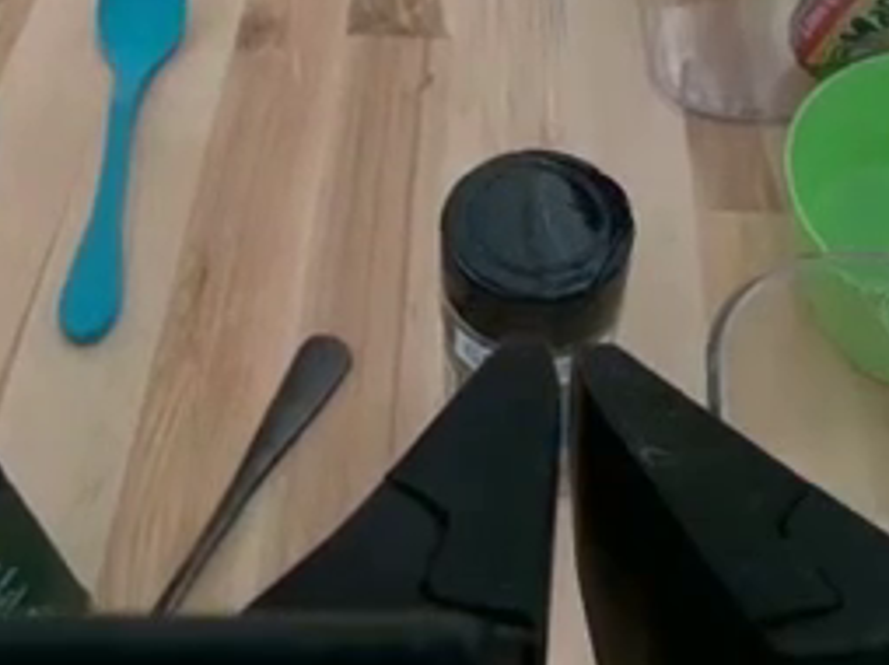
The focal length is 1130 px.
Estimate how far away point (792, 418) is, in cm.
34.5
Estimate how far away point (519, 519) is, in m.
0.068
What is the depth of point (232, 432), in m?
0.342
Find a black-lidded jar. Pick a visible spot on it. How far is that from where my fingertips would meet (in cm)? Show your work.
Where the fingertips would meet: at (567, 388), depth ≈ 10.9 cm
Black-lidded jar: at (533, 246), depth ≈ 25.3 cm
Forward = object depth − fingertip depth = 25.3 − 10.9 = 14.4 cm
Right of the fingertips ≈ 0.6 cm
Down from the fingertips ≈ -0.7 cm
Total distance = √(forward² + right² + down²) = √(14.4² + 0.6² + (-0.7)²) = 14.4 cm
